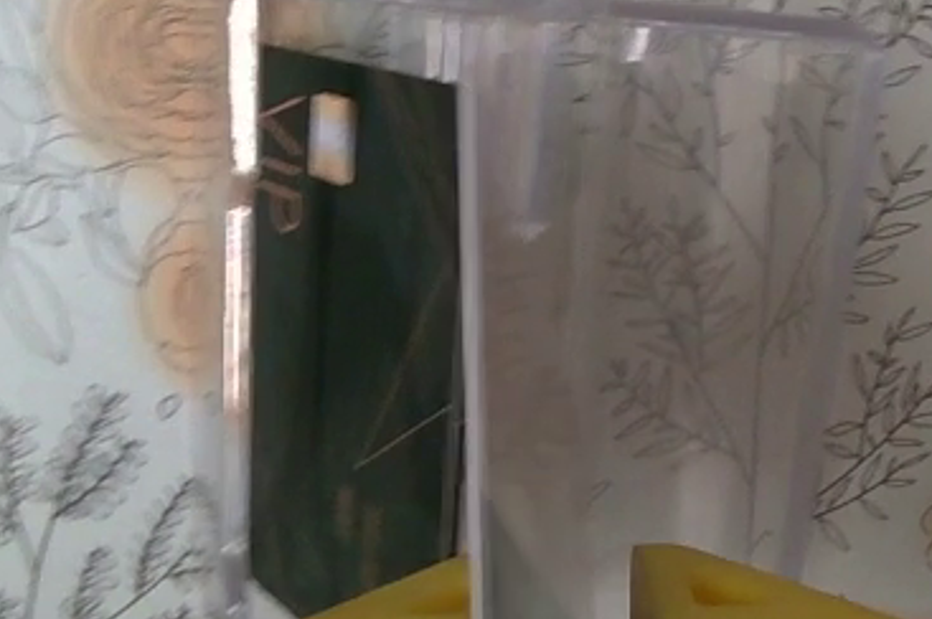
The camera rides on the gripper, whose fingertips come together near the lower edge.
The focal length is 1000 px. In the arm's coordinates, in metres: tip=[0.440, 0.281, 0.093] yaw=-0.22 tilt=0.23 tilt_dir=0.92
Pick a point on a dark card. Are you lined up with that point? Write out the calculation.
Dark card: pixel (349, 369)
Where the gripper would land: (534, 331)
Gap right in the image ~ -0.028 m
Gap up in the image ~ 0.000 m
Image right, in the arm's axes = (cos(yaw), sin(yaw)) = (cos(-0.22), sin(-0.22)) = (0.976, -0.218)
Image up, in the arm's axes = (-sin(yaw), cos(yaw)) = (0.218, 0.976)
Move = gap right * image right + gap up * image up = -0.028 * (0.976, -0.218) + 0.000 * (0.218, 0.976) = (-0.027, 0.006) m
Target = tip + move = (0.440, 0.281) + (-0.027, 0.006) = (0.413, 0.287) m
Length of the move = sqrt((-0.027)**2 + 0.006**2) = 0.028 m
Lined up (within 0.02 m)? 0.028 >= 0.02, so no
